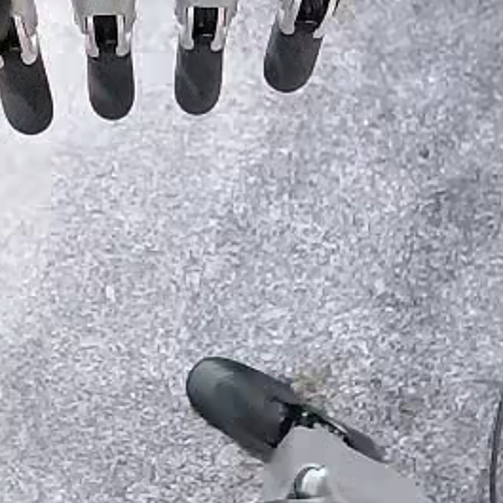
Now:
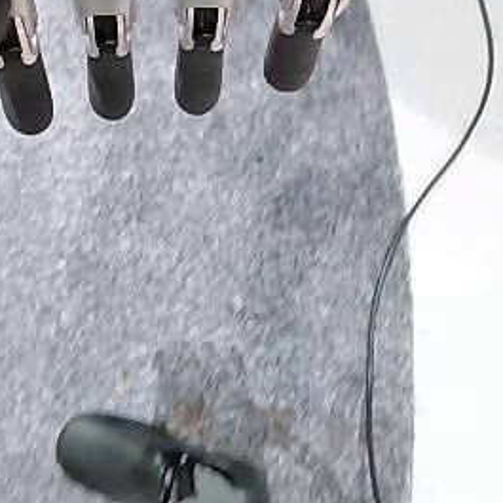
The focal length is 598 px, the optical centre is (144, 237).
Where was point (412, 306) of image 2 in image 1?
out of view
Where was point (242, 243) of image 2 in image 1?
[392, 232]
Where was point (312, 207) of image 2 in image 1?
[475, 208]
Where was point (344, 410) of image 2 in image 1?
[476, 411]
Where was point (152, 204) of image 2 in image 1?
[306, 181]
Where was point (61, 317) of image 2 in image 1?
[206, 270]
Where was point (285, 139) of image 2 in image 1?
[456, 137]
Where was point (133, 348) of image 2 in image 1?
[269, 309]
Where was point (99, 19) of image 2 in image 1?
on the gripper
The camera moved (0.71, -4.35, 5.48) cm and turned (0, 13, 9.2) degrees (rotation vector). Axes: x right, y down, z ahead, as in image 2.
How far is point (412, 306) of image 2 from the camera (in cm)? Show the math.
Same point in image 1: out of view, so can't triangulate
Depth by eye ≈ 62.9 cm
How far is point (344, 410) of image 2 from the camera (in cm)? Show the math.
Same point in image 1: (476, 411)
Lens distortion: small
With the camera's turn undone = (476, 411) rotated by (0, -13, -9.2) degrees = (337, 355)
Disparity in y = 355 - 410 = -55 px
Pixels from centre = 355 - 237 = 118 px
Depth = (focal length * move down - pixels from centre * move ahead) / disparity = (598 * (-4.35) - 118 * 5.48) / (-55) = (-2601.3 - 646.64) / (-55) = -3247.94 / (-55) = 59.1 cm
